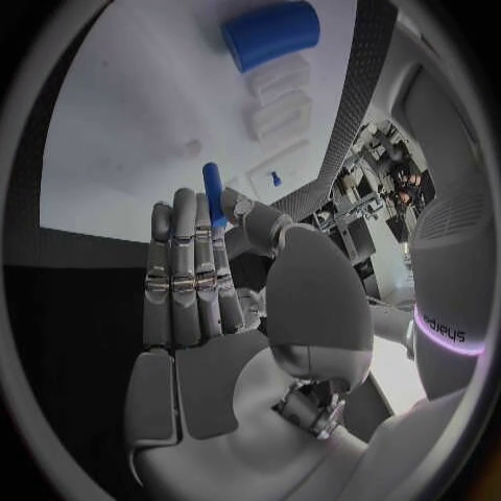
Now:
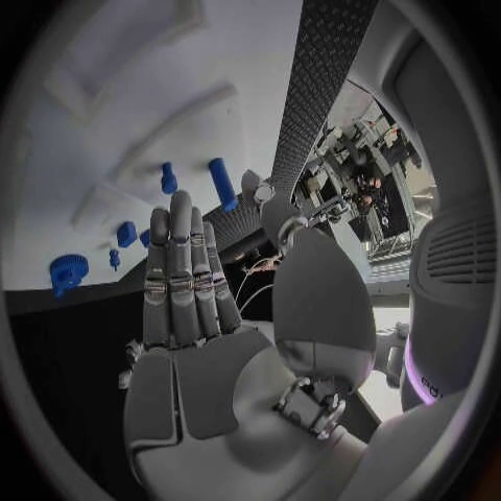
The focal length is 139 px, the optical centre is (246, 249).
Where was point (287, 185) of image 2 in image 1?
[327, 183]
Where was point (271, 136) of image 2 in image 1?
[320, 156]
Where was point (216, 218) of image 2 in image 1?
[278, 206]
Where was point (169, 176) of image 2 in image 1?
[277, 177]
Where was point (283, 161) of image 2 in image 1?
[325, 168]
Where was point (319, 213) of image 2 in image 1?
[356, 209]
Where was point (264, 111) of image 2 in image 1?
[318, 145]
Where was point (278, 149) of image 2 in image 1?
[323, 162]
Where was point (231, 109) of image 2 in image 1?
[305, 147]
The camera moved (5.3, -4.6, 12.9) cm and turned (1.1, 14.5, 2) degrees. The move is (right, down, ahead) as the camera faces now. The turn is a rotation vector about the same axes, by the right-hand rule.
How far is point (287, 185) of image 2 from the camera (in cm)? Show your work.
Same point in image 1: (327, 183)
Lens distortion: too large to triangulate
Depth: about 32.7 cm
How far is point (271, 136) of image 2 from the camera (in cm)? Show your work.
Same point in image 1: (320, 156)
Lens distortion: too large to triangulate
Depth: about 14.3 cm
